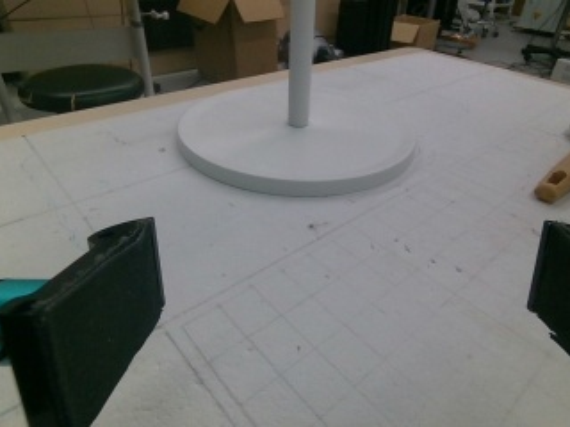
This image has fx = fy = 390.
foreground pick, the point at x=175, y=216 vs the point at x=66, y=16: the point at x=175, y=216
the point at x=239, y=308 observed depth: 189 mm
depth excess of the point at x=321, y=24 over the point at x=446, y=388: 2526 mm
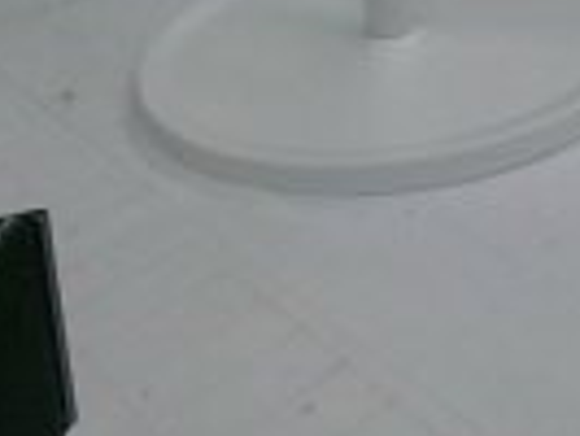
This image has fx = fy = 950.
foreground pick, the point at x=525, y=316 vs the point at x=394, y=124: the point at x=525, y=316
the point at x=58, y=6 observed depth: 503 mm
depth excess of the point at x=390, y=141 over the point at x=534, y=368: 80 mm
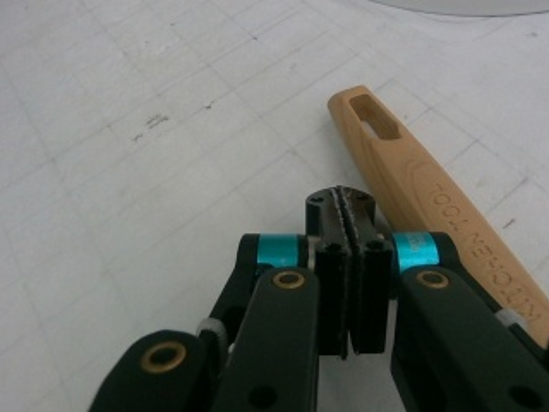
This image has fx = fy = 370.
foreground pick, the point at x=338, y=201 vs the point at x=460, y=66: the point at x=338, y=201
the point at x=187, y=275 observed depth: 114 mm
depth excess of the point at x=486, y=131 over the point at x=378, y=186: 26 mm
